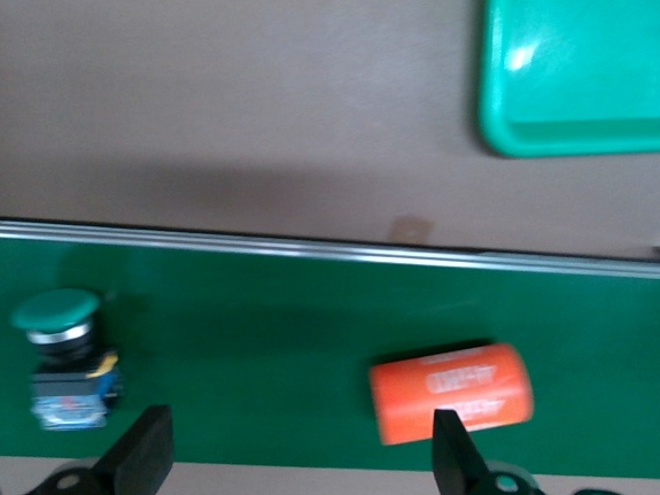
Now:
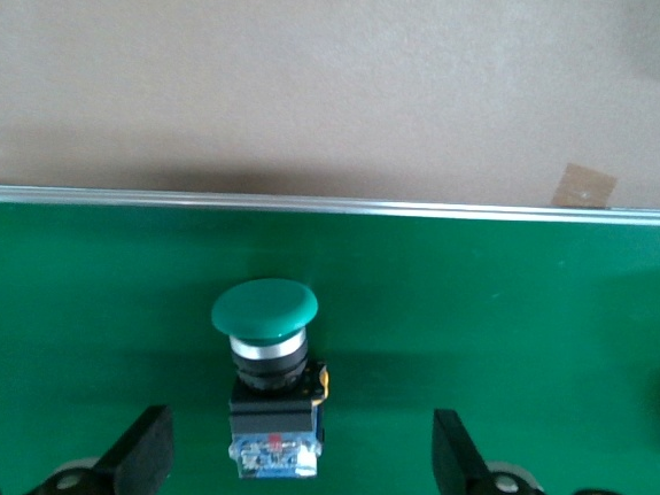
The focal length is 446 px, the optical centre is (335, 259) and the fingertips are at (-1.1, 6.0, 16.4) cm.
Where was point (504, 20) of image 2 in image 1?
[343, 108]
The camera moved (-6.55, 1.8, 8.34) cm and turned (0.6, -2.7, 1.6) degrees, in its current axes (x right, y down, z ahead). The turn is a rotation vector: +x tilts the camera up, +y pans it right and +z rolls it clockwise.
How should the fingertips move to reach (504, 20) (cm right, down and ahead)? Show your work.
Match in image 1: (343, 108)
Lens distortion: small
With the camera's turn undone = (343, 108) rotated by (-0.6, 2.7, -1.6) degrees = (360, 112)
Parallax in x = 360 - 504 = -144 px
Pixels from centre = 360 - 335 = 25 px
Depth = (focal length * move right - pixels from centre * move ahead) / parallax = (446 * (-6.55) - 25 * 8.34) / (-144) = (-2921.3 - 208.5) / (-144) = -3129.8 / (-144) = 21.7 cm
Right of the camera ~ 8.3 cm
Down from the camera ~ -11.8 cm
Offset = (right, down, depth) - fingertips = (8.3, -11.8, 21.7) - (-1.1, 6.0, 16.4) = (9.4, -17.8, 5.3) cm
If I closed now, would that point be between the fingertips? no
